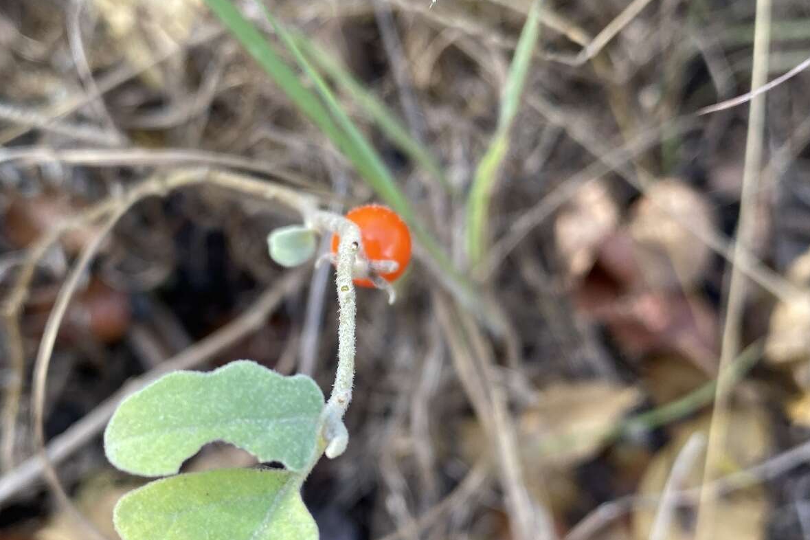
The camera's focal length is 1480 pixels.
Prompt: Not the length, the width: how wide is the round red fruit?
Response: 1.0cm

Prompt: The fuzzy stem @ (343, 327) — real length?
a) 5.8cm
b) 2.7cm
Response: b

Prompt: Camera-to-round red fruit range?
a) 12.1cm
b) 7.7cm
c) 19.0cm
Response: c

